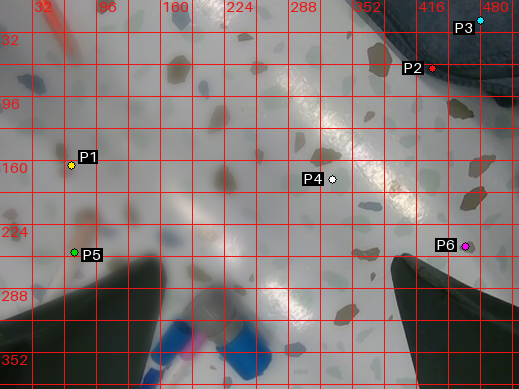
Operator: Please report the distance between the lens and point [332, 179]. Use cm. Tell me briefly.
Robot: It's 27.6 centimeters away.
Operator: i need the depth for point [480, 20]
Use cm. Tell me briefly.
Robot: Somewhere near 24.6 centimeters.
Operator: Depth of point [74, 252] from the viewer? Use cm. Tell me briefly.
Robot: Somewhere near 28.5 centimeters.
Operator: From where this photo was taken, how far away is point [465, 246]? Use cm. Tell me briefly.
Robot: Depth: 27.7 centimeters.
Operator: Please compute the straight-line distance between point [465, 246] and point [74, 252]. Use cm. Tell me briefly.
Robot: Roughly 27.1 centimeters.
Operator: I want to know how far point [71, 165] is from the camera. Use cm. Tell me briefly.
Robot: Roughly 28.5 centimeters from the viewpoint.
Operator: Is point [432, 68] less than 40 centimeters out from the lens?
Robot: yes
